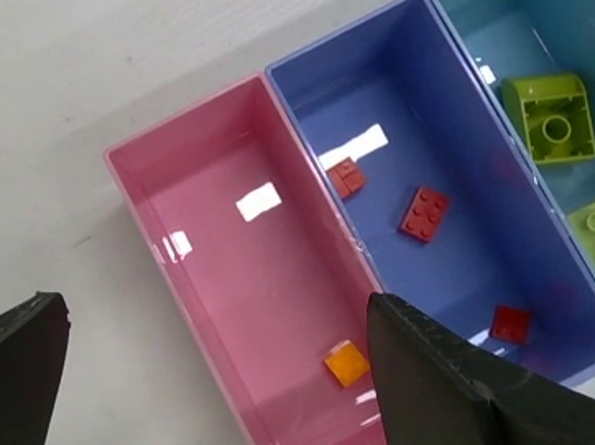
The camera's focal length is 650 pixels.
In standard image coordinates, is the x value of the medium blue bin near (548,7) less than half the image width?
no

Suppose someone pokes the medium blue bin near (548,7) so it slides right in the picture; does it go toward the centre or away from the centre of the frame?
away from the centre

